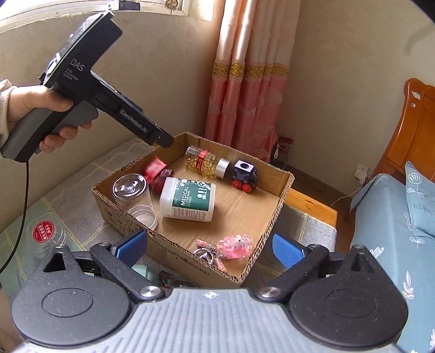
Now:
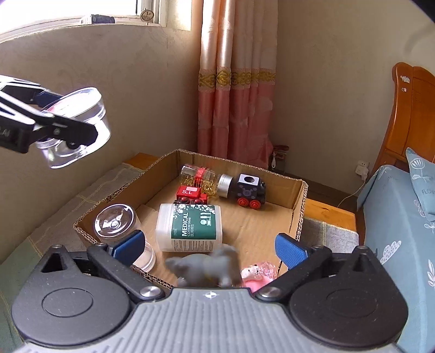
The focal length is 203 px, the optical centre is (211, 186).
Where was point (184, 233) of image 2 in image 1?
[183, 203]
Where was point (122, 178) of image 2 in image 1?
[134, 151]
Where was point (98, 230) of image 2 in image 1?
[115, 191]
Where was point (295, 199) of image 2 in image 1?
[283, 188]
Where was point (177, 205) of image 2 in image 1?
[180, 180]
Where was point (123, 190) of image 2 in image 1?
[135, 162]
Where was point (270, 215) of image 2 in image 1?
[259, 199]
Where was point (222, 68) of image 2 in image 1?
[237, 60]
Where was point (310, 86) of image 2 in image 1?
[321, 86]
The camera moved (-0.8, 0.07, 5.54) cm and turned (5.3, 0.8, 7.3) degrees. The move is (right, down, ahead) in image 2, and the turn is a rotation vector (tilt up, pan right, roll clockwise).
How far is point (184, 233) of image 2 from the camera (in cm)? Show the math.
In image 1: (183, 203)
Lens distortion: small
With the camera's turn undone = (183, 203) rotated by (-5.3, -0.8, -7.3) degrees = (183, 226)
Shift in y = 226 - 233 = -7 px, too small to triangulate
Depth by eye ≈ 23.7 cm
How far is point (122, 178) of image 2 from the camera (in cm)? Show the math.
In image 1: (134, 151)
Lens distortion: too large to triangulate
Depth by eye ≈ 42.0 cm
